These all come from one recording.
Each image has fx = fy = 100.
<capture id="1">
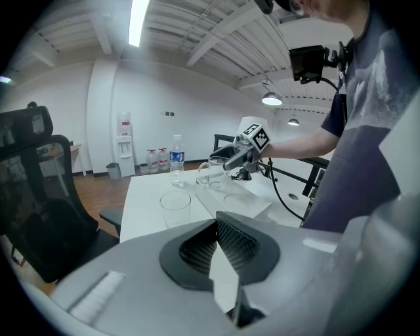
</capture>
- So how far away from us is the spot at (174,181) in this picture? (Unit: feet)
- Approximately 1.4 feet
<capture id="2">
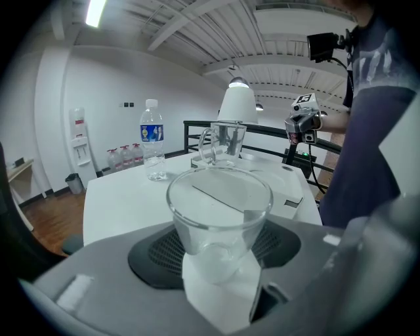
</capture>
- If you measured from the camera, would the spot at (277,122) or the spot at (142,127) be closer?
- The spot at (142,127)
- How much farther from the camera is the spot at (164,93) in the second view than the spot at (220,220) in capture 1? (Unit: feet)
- 6.0 feet
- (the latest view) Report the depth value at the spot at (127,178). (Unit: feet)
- Approximately 0.9 feet
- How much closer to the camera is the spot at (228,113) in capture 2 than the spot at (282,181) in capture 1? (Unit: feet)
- 8.5 feet
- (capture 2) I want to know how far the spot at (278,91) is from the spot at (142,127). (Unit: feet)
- Approximately 14.5 feet
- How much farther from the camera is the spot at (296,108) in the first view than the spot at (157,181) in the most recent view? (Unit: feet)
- 9.4 feet
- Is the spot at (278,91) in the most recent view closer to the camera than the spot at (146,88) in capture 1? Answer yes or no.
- No
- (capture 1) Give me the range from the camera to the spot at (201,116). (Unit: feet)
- Approximately 8.3 feet
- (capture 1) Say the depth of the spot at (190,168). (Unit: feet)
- Approximately 8.7 feet
